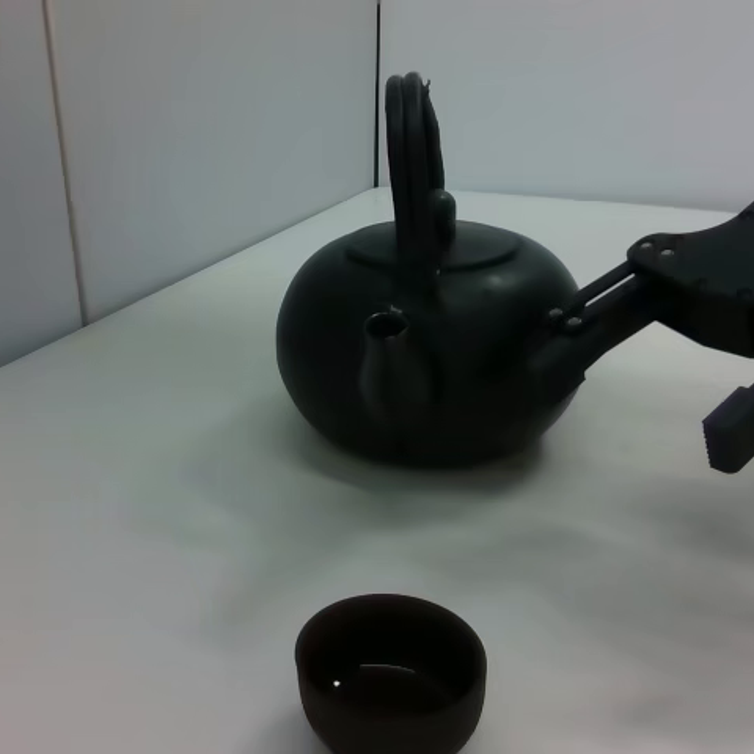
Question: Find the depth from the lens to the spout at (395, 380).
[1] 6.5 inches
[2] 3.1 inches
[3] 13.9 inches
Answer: [3] 13.9 inches

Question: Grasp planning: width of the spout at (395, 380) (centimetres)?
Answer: 2.5 centimetres.

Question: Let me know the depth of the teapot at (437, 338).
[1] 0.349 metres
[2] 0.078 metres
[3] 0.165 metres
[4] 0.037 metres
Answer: [1] 0.349 metres

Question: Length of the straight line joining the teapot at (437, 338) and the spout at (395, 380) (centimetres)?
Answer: 2.2 centimetres.

